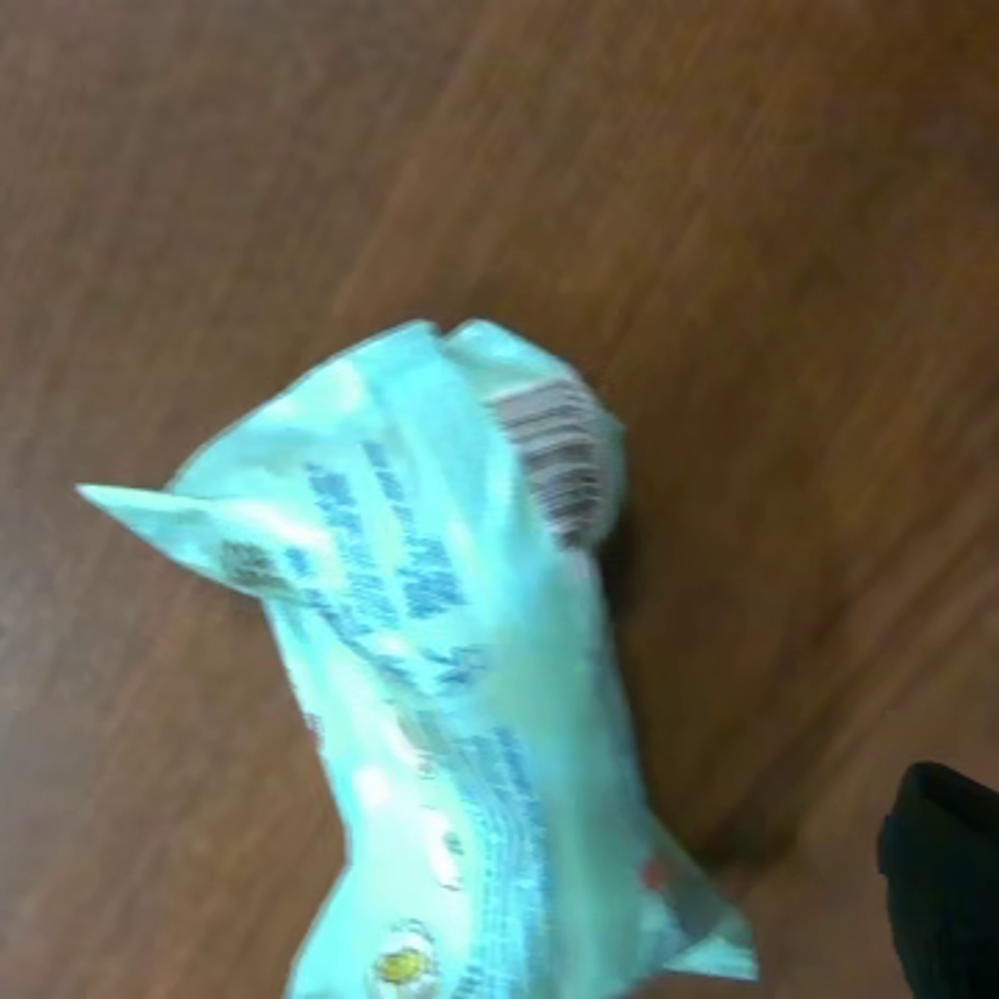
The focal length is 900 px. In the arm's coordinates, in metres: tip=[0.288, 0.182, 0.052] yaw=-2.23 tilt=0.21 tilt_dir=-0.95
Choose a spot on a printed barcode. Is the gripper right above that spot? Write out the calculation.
Printed barcode: pixel (548, 412)
Where the gripper would land: (426, 724)
Offset right in the image ≈ 0.017 m
Offset up in the image ≈ 0.037 m
Image right, in the arm's axes = (cos(yaw), sin(yaw)) = (cos(-2.23), sin(-2.23)) = (-0.612, -0.790)
Image up, in the arm's axes = (-sin(yaw), cos(yaw)) = (0.790, -0.612)
Move = offset right * image right + offset up * image up = 0.017 * (-0.612, -0.790) + 0.037 * (0.790, -0.612) = (0.019, -0.036) m
New position = tip + move = (0.288, 0.182) + (0.019, -0.036) = (0.307, 0.146) m
Length of the move = sqrt(0.019^2 + (-0.036)^2) = 0.041 m
Lined up (within 0.02 m)? 0.041 >= 0.02, so no
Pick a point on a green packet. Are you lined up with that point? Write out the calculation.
Green packet: pixel (400, 503)
Where the gripper would land: (426, 724)
Offset right in the image ≈ -0.004 m
Offset up in the image ≈ 0.028 m
Image right, in the arm's axes = (cos(yaw), sin(yaw)) = (cos(-2.23), sin(-2.23)) = (-0.612, -0.790)
Image up, in the arm's axes = (-sin(yaw), cos(yaw)) = (0.790, -0.612)
Move = offset right * image right + offset up * image up = -0.004 * (-0.612, -0.790) + 0.028 * (0.790, -0.612) = (0.025, -0.014) m
New position = tip + move = (0.288, 0.182) + (0.025, -0.014) = (0.313, 0.168) m
Length of the move = sqrt(0.025^2 + (-0.014)^2) = 0.029 m
Lined up (within 0.02 m)? 0.029 >= 0.02, so no
